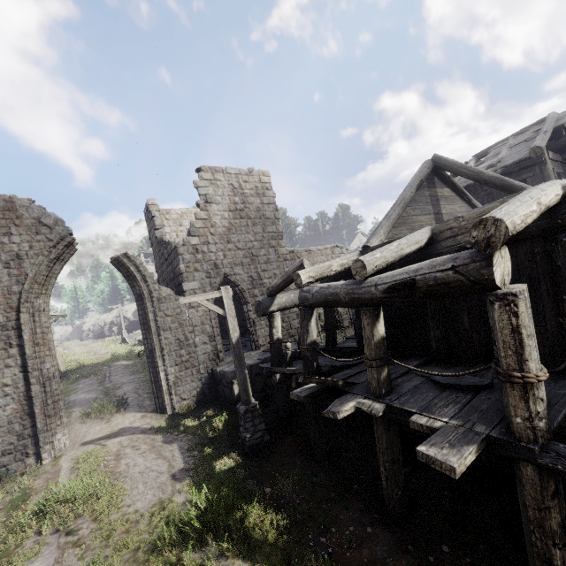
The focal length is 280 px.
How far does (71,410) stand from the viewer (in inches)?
527

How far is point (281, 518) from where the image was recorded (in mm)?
5676

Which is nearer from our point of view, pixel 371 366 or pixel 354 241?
pixel 371 366

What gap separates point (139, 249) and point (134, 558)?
6320cm

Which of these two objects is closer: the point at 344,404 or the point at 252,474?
the point at 344,404

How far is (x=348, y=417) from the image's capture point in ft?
29.6

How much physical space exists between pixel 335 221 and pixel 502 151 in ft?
176

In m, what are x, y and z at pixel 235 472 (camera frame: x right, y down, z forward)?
(-1.19, 4.79, 7.14)

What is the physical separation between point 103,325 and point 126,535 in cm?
5192

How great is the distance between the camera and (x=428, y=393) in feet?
16.3

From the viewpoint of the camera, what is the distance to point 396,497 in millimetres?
5199

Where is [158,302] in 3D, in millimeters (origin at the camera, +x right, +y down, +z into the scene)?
(-5317, 851, 12109)

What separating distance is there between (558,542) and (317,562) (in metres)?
3.43

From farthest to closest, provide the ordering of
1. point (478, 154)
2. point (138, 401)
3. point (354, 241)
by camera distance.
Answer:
point (354, 241), point (478, 154), point (138, 401)

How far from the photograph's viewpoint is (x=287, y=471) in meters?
7.05

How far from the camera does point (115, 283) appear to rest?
66.9m

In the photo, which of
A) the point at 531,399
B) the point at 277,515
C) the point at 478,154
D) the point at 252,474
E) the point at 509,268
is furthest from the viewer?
the point at 478,154

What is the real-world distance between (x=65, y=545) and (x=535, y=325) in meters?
9.97

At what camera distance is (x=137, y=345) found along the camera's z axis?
1142 inches

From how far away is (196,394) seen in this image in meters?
12.2

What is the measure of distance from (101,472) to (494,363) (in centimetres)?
1011

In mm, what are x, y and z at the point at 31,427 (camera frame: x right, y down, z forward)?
(-8321, 4782, 9359)

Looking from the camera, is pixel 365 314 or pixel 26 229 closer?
pixel 365 314
